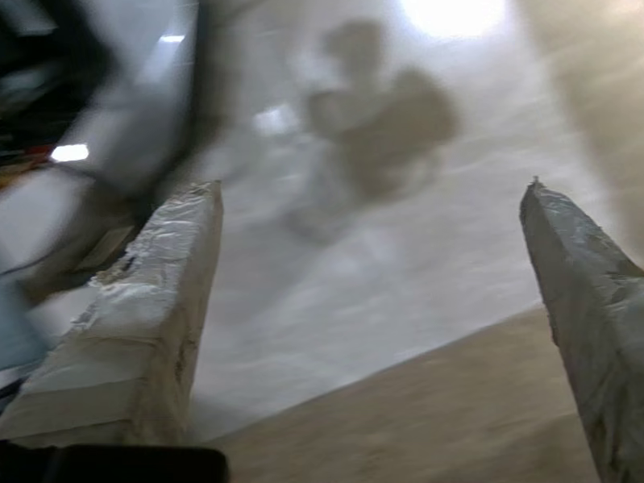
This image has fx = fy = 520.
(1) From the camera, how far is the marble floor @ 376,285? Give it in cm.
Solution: 72.2 centimeters.
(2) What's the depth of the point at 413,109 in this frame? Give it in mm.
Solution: 637 millimeters.
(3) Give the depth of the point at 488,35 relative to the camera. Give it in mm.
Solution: 593 millimeters.
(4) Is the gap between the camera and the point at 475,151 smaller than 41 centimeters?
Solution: No.
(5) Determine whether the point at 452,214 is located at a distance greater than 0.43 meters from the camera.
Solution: Yes.
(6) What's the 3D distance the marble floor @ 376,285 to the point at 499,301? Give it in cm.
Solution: 17.6 centimeters.
